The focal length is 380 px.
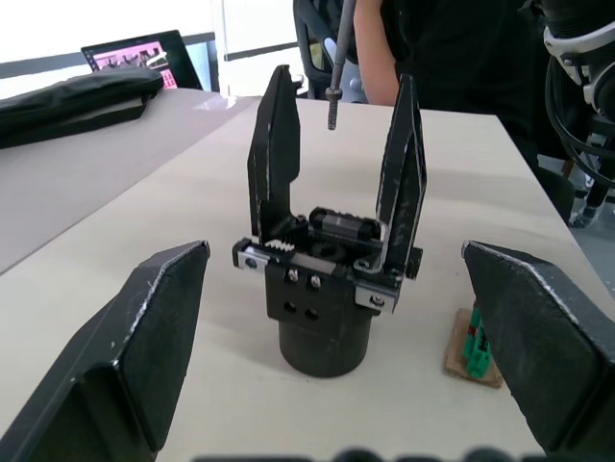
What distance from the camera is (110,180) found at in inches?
14.81

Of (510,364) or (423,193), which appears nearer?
(510,364)

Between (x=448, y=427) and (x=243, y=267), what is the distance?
11.5 centimetres

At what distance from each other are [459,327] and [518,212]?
168 mm

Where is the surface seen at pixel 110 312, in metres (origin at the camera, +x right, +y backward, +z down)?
(-0.034, -0.066, 0.014)

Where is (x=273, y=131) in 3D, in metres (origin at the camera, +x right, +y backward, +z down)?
(-0.013, -0.148, -0.038)

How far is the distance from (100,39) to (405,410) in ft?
3.453

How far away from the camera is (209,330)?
0.693 feet

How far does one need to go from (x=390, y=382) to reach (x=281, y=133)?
0.422ft

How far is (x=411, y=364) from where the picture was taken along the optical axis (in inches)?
7.62

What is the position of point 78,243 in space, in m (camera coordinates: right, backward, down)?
(-0.174, -0.286, 0.010)

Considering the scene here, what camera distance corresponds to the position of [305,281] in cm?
15.1

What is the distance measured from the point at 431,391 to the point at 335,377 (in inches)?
1.82

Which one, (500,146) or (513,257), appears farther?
(500,146)

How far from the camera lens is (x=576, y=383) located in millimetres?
61

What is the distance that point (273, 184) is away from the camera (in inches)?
6.25

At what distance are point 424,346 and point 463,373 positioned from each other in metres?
0.025

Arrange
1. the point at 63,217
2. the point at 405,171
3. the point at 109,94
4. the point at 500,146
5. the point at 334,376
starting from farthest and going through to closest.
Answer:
1. the point at 109,94
2. the point at 500,146
3. the point at 63,217
4. the point at 334,376
5. the point at 405,171

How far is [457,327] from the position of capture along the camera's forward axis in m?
0.208

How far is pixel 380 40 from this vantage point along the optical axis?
78.5cm

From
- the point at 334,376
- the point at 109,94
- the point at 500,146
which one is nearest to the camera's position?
the point at 334,376

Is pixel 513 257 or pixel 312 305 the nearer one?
pixel 513 257

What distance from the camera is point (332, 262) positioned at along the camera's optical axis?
165 millimetres
